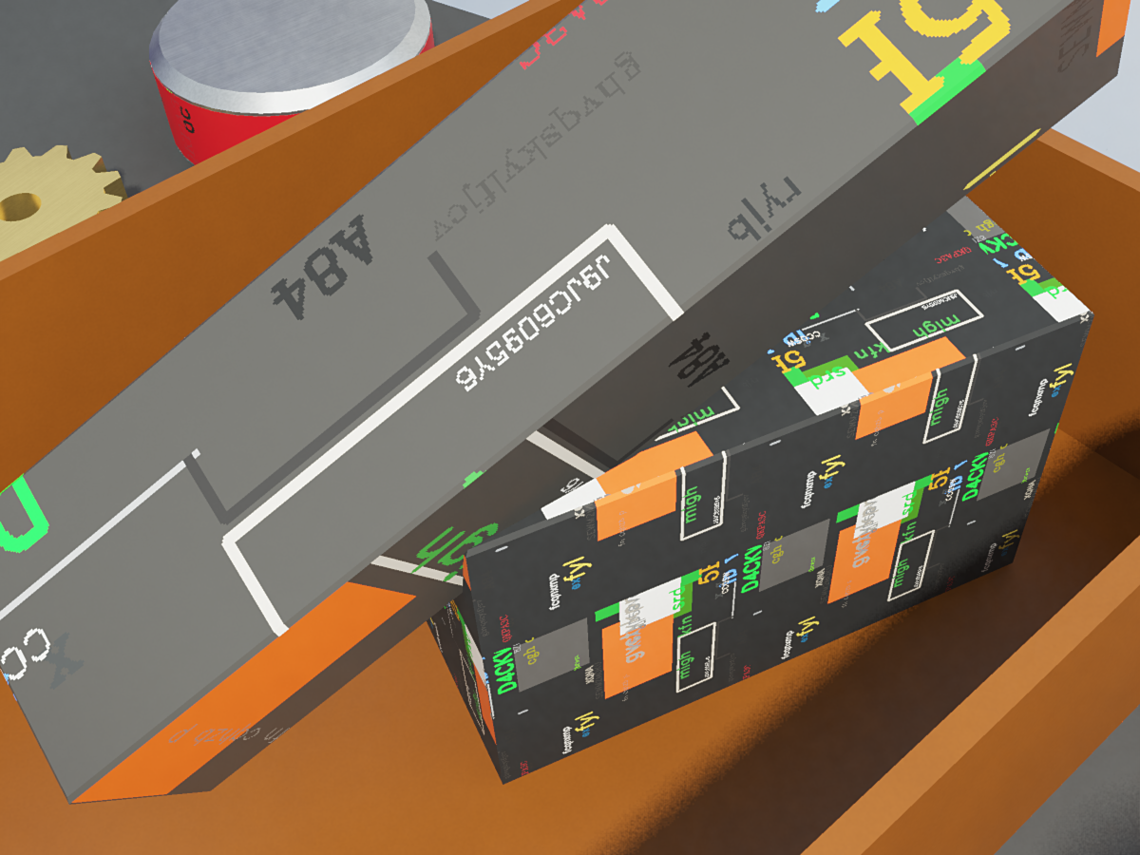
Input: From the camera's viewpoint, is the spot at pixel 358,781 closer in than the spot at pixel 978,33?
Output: no
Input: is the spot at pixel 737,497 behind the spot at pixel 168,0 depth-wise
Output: no
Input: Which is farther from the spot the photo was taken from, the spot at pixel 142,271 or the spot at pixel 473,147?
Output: the spot at pixel 142,271
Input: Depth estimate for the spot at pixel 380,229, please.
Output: 206 millimeters
